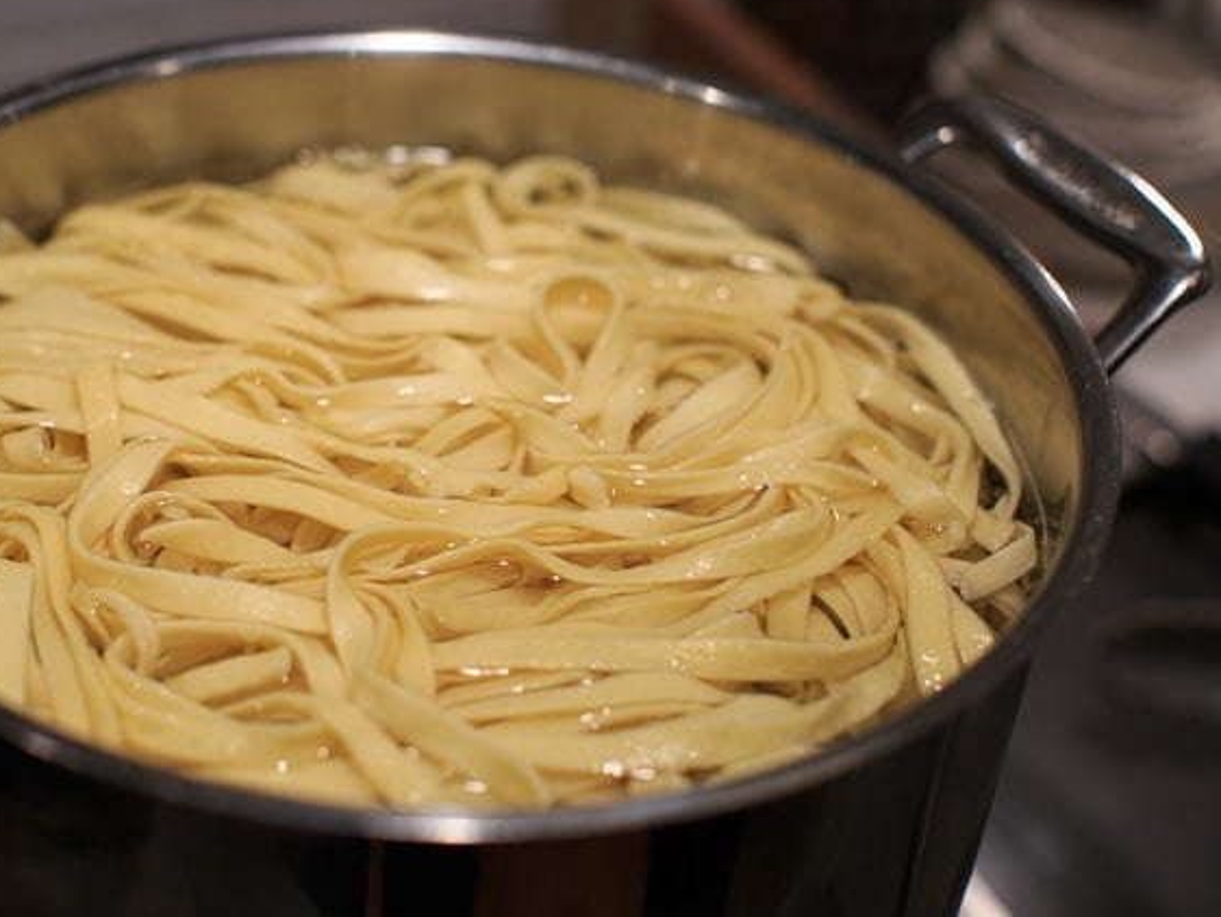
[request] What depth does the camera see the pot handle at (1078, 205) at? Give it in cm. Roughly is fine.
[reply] approx. 50 cm
